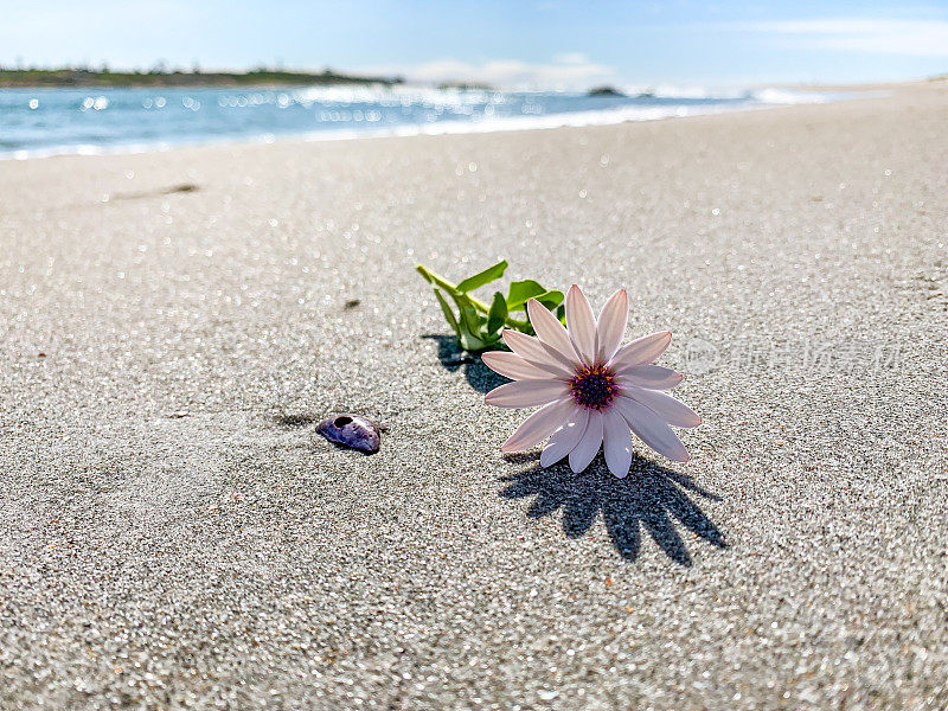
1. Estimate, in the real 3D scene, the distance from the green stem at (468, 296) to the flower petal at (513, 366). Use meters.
0.082
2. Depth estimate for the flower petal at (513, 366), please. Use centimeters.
32.5
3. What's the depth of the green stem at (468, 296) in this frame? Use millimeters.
403
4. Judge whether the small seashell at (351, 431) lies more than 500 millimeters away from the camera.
No.
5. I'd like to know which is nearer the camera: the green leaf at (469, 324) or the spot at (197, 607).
spot at (197, 607)
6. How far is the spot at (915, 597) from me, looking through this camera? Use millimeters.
278
